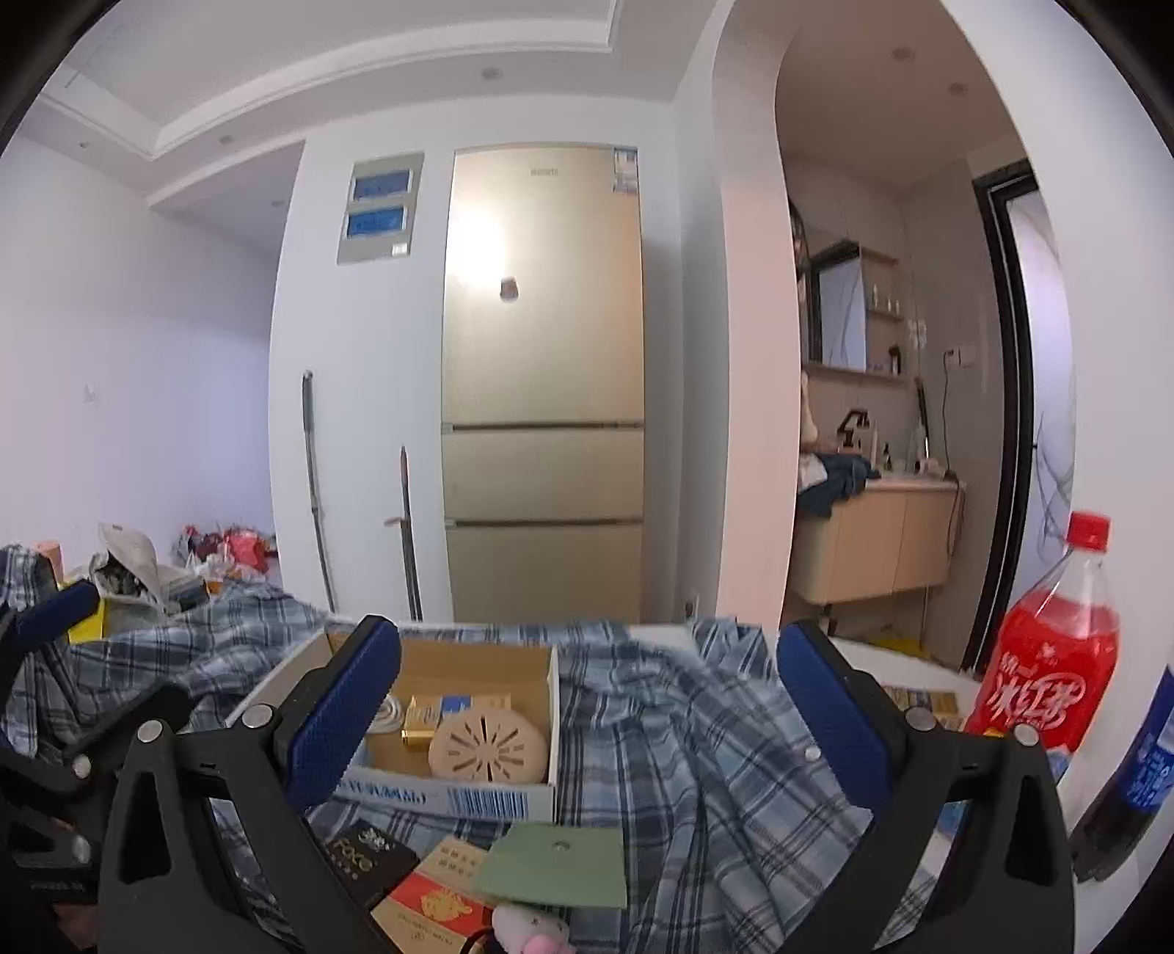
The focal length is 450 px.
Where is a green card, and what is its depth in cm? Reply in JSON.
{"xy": [557, 865], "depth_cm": 16.7}
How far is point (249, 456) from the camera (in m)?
2.73
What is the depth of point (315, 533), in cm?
162.1
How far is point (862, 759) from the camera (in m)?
0.06
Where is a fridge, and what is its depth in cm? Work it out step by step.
Pixel: (542, 390)
Edge pixels: (441, 384), (643, 384)
Size in the image = 643 - 441 = 202 px
Physical size ≈ 51.8 cm
Distance from the camera = focal length × physical size / size in the image = 450 × 51.8 / 202 = 115.4 cm
